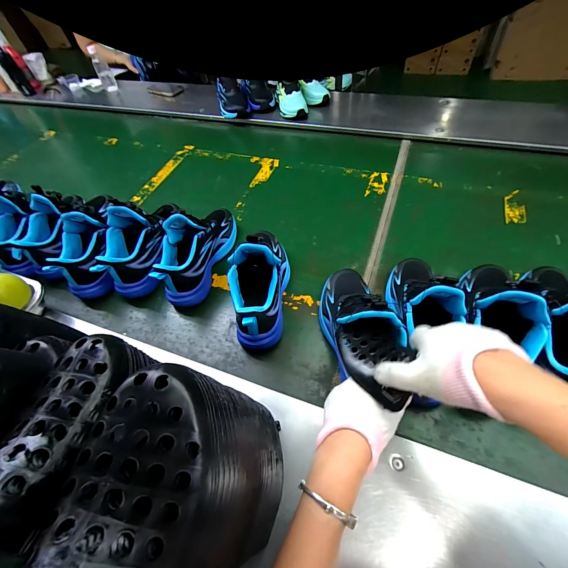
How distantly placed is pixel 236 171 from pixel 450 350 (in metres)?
0.76

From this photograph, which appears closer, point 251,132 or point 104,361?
point 104,361

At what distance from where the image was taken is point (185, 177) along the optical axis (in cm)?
85.8

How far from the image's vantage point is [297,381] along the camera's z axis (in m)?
0.48

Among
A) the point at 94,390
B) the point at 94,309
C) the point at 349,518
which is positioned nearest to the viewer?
the point at 94,390

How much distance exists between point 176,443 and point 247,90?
113.9cm

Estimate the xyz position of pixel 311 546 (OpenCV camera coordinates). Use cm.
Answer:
(2.3, 22.2, 25.0)

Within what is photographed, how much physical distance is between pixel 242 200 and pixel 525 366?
26.89 inches

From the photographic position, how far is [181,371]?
8.35 inches

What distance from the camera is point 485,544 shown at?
1.094 ft

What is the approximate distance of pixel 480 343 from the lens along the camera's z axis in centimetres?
26.1

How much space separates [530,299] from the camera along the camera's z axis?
1.180ft

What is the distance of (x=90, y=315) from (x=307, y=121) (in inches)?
34.18

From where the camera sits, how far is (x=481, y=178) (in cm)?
73.3

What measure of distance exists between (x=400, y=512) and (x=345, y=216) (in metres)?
0.55

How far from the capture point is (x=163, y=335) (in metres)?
0.55

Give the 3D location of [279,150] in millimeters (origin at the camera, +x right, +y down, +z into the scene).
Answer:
(-16, -473, 1044)

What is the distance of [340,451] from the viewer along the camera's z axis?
0.972ft

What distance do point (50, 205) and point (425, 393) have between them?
2.446 feet

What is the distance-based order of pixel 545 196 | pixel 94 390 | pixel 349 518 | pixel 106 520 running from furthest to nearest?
1. pixel 545 196
2. pixel 349 518
3. pixel 94 390
4. pixel 106 520

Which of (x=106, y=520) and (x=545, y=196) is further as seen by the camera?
(x=545, y=196)

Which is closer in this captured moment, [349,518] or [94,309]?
[349,518]

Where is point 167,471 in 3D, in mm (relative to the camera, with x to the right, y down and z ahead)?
(-70, 113, 178)
